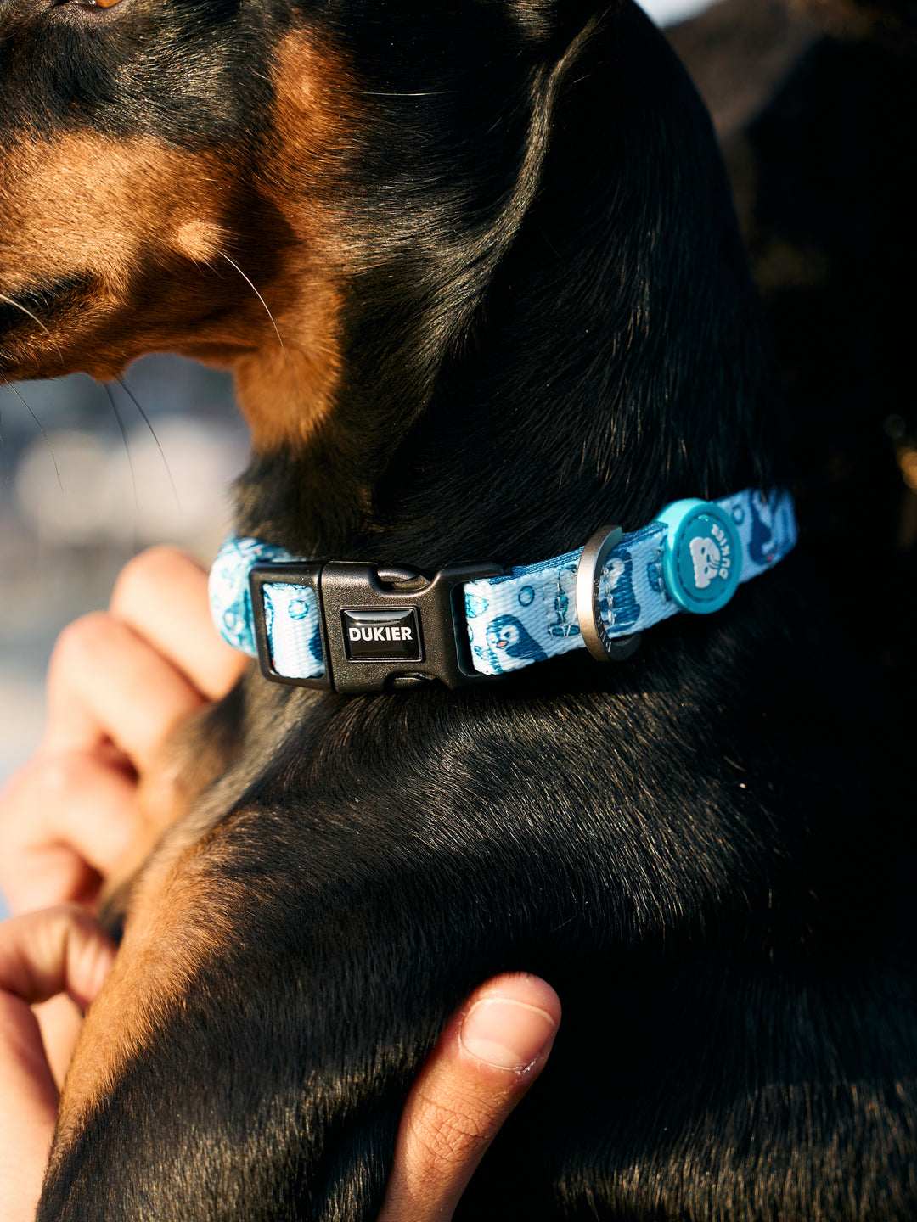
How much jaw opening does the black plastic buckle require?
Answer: 1.0 inches wide.
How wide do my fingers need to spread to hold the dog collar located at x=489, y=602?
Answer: It measures about 0.9 inches.
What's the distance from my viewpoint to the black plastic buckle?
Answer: That's 12.2 inches.
